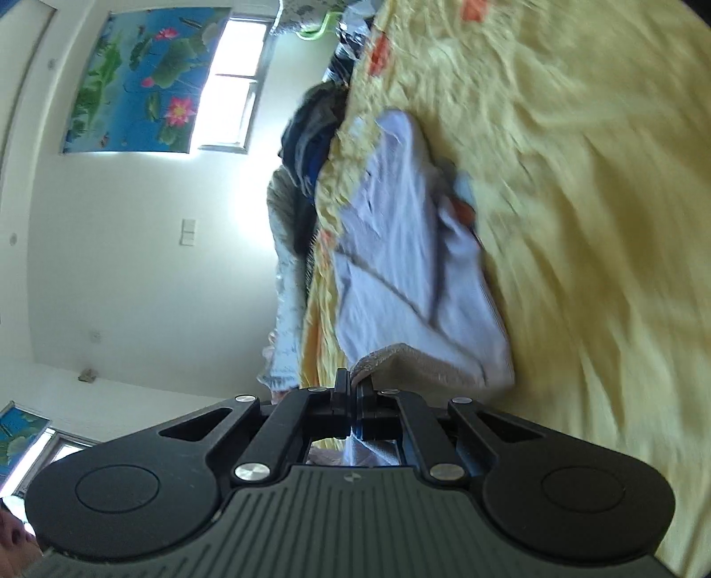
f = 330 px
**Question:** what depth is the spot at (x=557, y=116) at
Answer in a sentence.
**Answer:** The picture puts the spot at (x=557, y=116) at a depth of 13.2 cm.

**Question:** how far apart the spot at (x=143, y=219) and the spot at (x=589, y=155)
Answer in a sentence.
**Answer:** distance from the spot at (x=143, y=219) to the spot at (x=589, y=155) is roughly 243.0 cm

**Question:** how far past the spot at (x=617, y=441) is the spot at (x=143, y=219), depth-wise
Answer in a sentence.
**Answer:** The front-to-back separation from the spot at (x=617, y=441) back to the spot at (x=143, y=219) is 183.2 cm.

